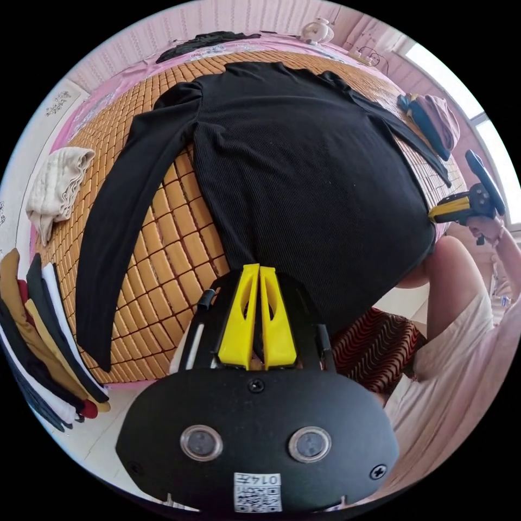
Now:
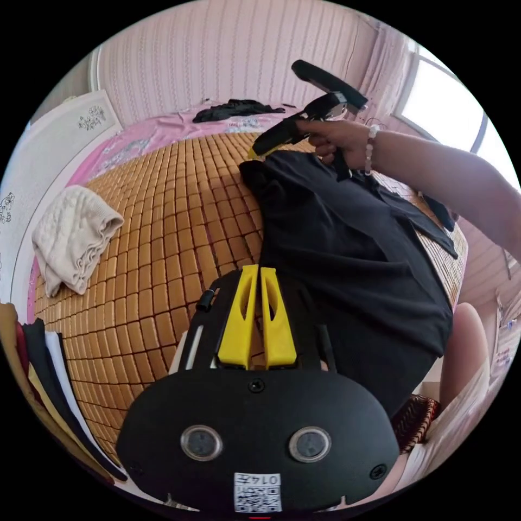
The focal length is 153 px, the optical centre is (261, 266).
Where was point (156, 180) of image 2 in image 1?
[119, 116]
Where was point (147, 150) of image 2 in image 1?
[113, 98]
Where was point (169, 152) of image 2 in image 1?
[131, 92]
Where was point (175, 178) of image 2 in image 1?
[134, 109]
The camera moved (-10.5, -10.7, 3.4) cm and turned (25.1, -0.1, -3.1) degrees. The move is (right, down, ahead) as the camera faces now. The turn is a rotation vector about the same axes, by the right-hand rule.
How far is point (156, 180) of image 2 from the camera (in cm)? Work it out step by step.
Match in image 1: (119, 116)
Lens distortion: too large to triangulate
Depth ≈ 29.3 cm
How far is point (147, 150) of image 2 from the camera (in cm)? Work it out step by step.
Match in image 1: (113, 98)
Lens distortion: too large to triangulate
Depth ≈ 39.4 cm
